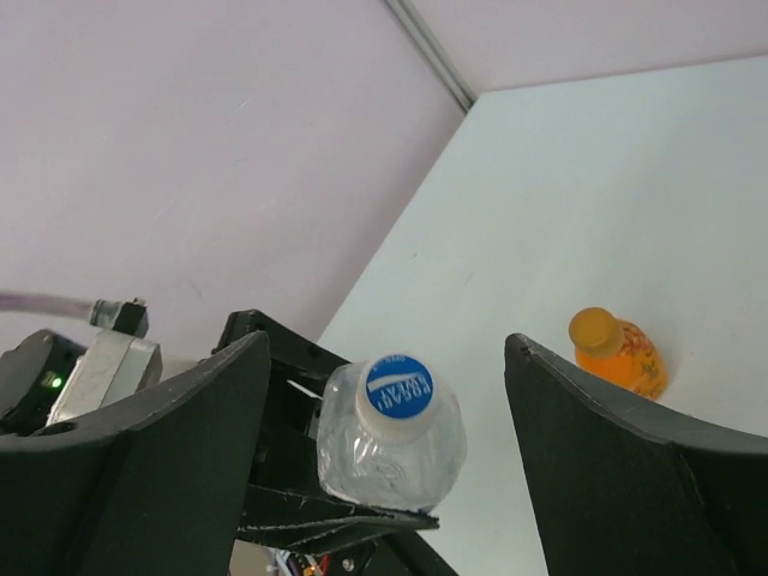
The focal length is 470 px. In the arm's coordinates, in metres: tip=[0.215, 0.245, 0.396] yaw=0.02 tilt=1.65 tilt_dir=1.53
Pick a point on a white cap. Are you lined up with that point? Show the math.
White cap: pixel (396, 401)
Going straight down, the gripper lands: below the picture
Gap right in the picture ≈ -0.018 m
Gap up in the picture ≈ -0.001 m
Picture right, in the arm's axes = (cos(yaw), sin(yaw)) = (cos(0.02), sin(0.02)) = (1.000, 0.020)
Picture up, in the arm's axes = (-sin(yaw), cos(yaw)) = (-0.020, 1.000)
Move = gap right · picture right + gap up · picture up = -0.018 · (1.000, 0.020) + (-0.001) · (-0.020, 1.000) = (-0.018, -0.001) m
Goal = tip + move = (0.215, 0.245) + (-0.018, -0.001) = (0.197, 0.244) m
Length of the move = √((-0.018)² + (-0.001)²) = 0.018 m
Lined up (within 0.02 m)? 0.018 < 0.02, so yes
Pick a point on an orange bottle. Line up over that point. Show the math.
Orange bottle: pixel (615, 351)
Going straight down, the gripper lands: below the picture
Gap right in the picture ≈ 0.024 m
Gap up in the picture ≈ 0.148 m
Picture right, in the arm's axes = (cos(yaw), sin(yaw)) = (cos(0.02), sin(0.02)) = (1.000, 0.020)
Picture up, in the arm's axes = (-sin(yaw), cos(yaw)) = (-0.020, 1.000)
Move = gap right · picture right + gap up · picture up = 0.024 · (1.000, 0.020) + 0.148 · (-0.020, 1.000) = (0.021, 0.148) m
Goal = tip + move = (0.215, 0.245) + (0.021, 0.148) = (0.236, 0.393) m
Length of the move = √(0.021² + 0.148²) = 0.149 m
Lined up already (within 0.02 m)? 0.149 ≥ 0.02, so no
